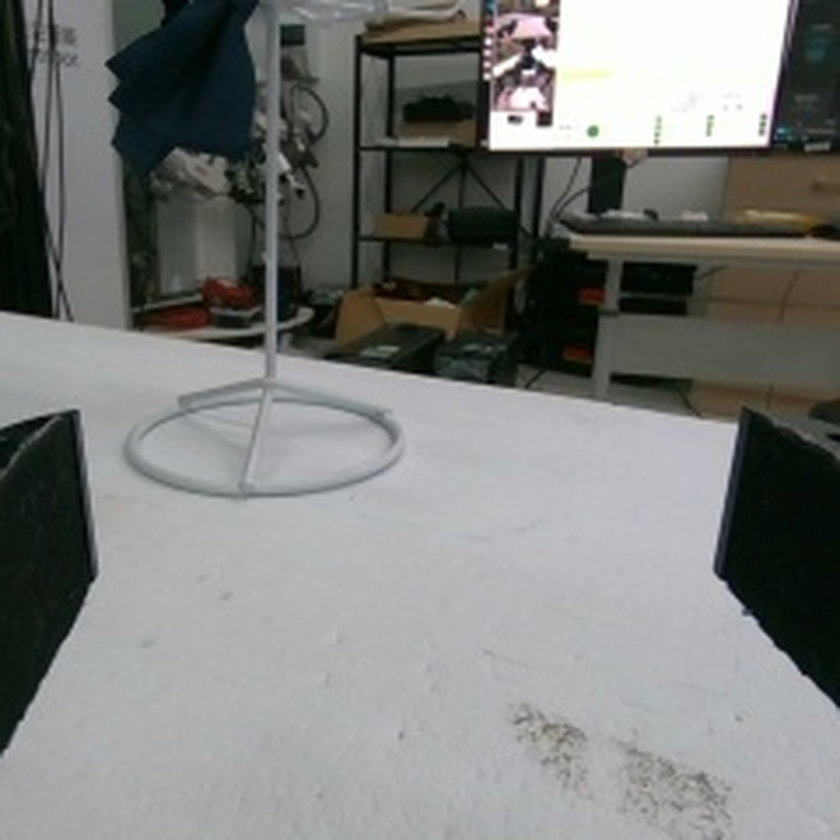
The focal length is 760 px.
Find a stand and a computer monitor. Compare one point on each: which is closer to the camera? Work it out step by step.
Stand: pixel (225, 393), depth ≈ 41.1 cm
Computer monitor: pixel (610, 75), depth ≈ 157.9 cm
Depths: 41.1 < 157.9
Closer: stand
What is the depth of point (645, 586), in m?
0.255
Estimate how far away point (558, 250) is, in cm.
267.1
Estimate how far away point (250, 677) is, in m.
0.210
